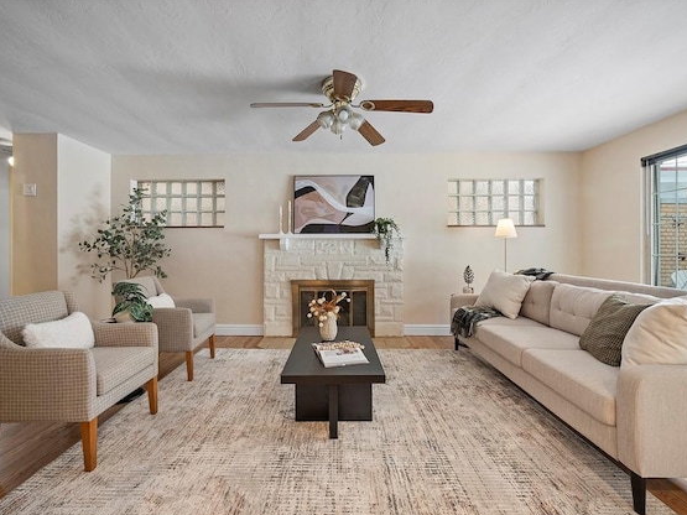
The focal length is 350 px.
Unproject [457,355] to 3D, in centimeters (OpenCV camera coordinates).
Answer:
(118, 102, 368)

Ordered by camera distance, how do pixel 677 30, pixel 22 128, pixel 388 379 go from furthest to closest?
pixel 22 128
pixel 388 379
pixel 677 30

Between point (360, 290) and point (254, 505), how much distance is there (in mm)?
3232

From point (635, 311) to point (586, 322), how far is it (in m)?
0.57

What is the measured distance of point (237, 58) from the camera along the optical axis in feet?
7.51

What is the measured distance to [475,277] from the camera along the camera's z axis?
4.69 m

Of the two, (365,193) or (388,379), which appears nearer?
(388,379)

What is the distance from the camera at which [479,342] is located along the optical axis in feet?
10.7

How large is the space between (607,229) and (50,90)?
19.0 ft

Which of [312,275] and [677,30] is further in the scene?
[312,275]

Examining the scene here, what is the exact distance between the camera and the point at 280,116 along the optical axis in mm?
3314

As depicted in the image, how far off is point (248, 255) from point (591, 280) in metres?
3.79

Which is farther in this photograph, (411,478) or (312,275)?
(312,275)

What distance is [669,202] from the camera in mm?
3650

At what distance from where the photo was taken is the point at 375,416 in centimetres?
231

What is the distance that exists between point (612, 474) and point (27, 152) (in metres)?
5.59

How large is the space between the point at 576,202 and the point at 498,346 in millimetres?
3034

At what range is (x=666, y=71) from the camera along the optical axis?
255 cm

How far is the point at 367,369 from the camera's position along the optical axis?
2.10 meters

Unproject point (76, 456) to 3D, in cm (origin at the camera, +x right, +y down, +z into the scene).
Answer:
(-143, 106, 184)

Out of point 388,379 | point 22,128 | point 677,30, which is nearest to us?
point 677,30

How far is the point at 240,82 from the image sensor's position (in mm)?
2609

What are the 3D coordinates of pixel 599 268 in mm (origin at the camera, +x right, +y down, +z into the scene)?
(3175, 131, 4439)
